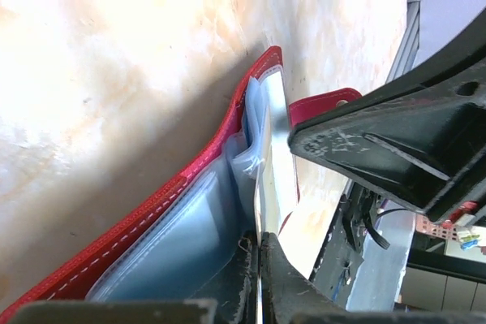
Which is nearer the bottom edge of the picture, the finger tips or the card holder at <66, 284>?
the card holder at <66, 284>
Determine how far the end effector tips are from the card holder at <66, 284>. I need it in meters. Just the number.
0.076
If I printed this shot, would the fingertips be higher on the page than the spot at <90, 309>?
yes
